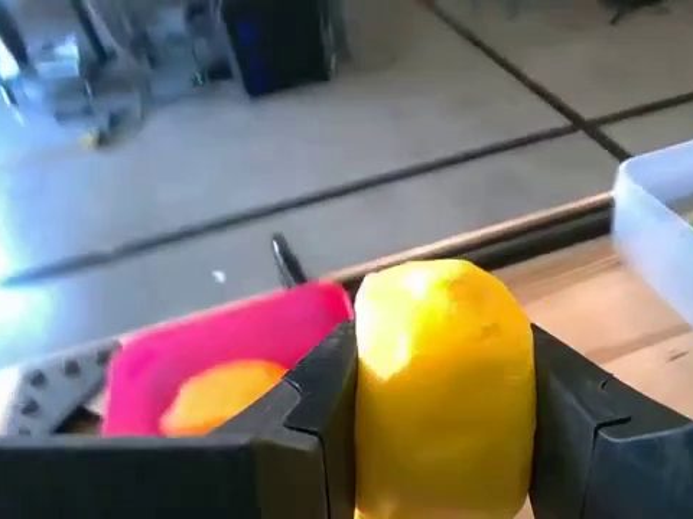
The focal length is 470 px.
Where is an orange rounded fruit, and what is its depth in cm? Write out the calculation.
Pixel: (223, 397)
Opposite edges: (162, 428), (268, 362)
Span in the image = sqrt((268 - 162)**2 + (428 - 362)**2) = 125 px
Physical span ~ 5.9 cm
Depth = focal length * physical span / span in the image = 470 * 5.9 / 125 = 22.2 cm
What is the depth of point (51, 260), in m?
1.778
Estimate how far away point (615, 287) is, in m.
0.328
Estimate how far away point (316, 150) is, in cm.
218.1
